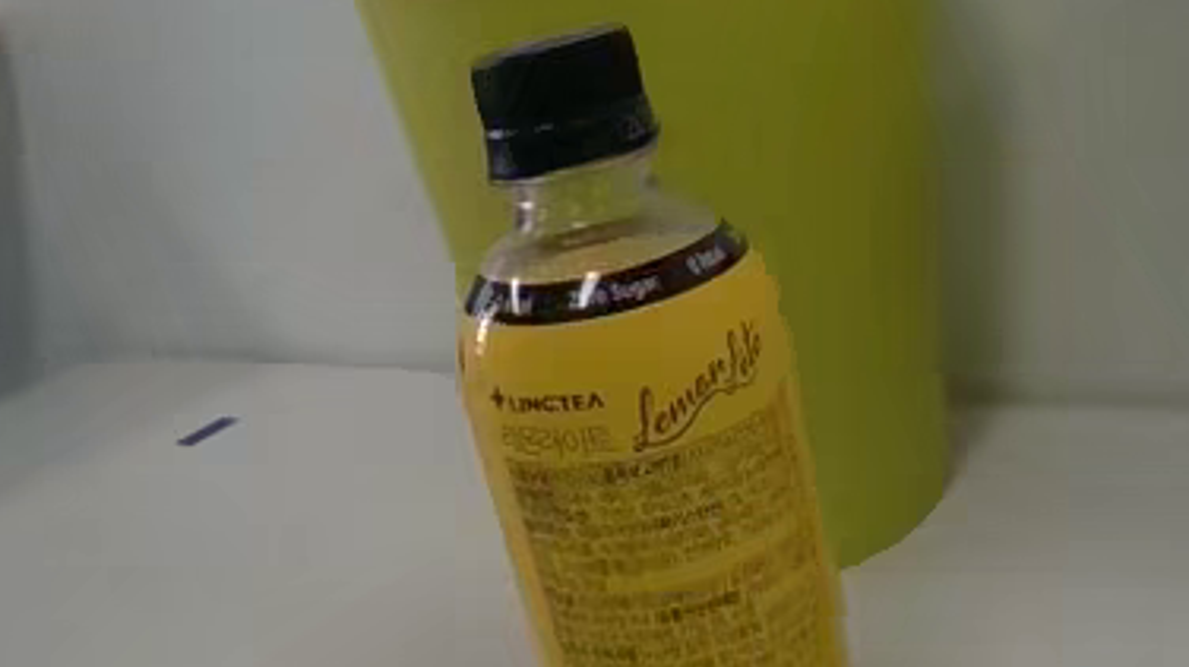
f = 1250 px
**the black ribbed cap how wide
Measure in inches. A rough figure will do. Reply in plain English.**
roughly 1 inch

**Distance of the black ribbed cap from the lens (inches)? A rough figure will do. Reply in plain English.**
Around 8 inches.

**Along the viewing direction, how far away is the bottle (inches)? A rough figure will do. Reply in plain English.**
8 inches from the camera.

